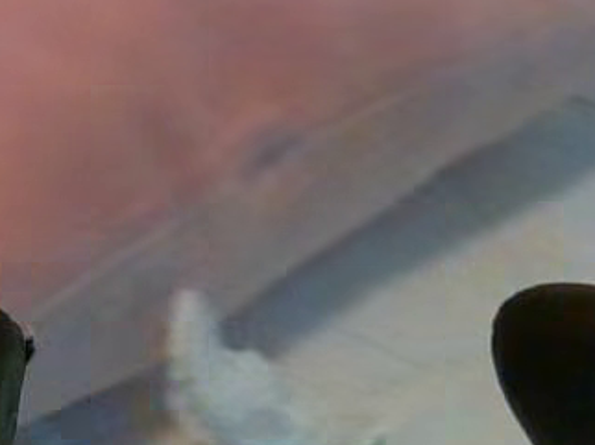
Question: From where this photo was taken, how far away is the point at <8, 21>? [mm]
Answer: I'd say 152 millimetres.

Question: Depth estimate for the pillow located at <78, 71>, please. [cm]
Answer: Close to 15.5 centimetres.

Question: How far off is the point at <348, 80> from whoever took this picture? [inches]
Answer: Its depth is about 7.6 inches.

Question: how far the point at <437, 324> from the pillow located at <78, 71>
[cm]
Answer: The distance is about 16.4 centimetres.

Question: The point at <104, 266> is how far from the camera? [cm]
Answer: 15.9 centimetres from the camera.

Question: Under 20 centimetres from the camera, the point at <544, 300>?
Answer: Yes

